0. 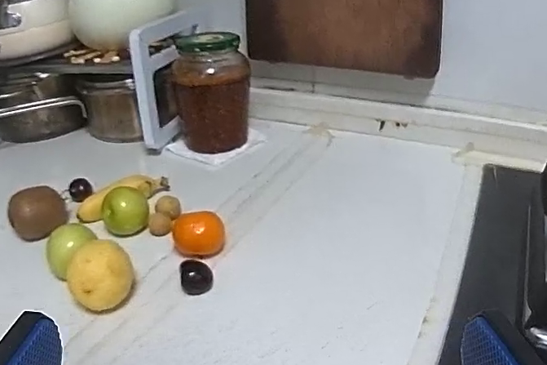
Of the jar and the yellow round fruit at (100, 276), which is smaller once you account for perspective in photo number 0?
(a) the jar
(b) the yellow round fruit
b

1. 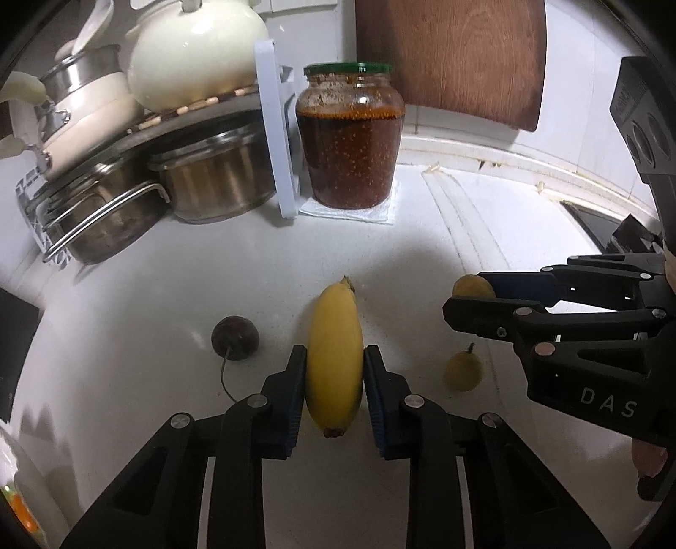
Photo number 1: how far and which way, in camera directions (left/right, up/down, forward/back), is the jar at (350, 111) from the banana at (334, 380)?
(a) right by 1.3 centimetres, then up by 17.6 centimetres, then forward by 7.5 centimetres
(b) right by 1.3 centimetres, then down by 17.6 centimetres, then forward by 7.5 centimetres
a

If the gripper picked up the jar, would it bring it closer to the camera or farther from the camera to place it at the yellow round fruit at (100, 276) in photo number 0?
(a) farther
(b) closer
b

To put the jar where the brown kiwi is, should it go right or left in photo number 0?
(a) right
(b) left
b

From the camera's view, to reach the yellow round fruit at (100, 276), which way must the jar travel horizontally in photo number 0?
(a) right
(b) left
b

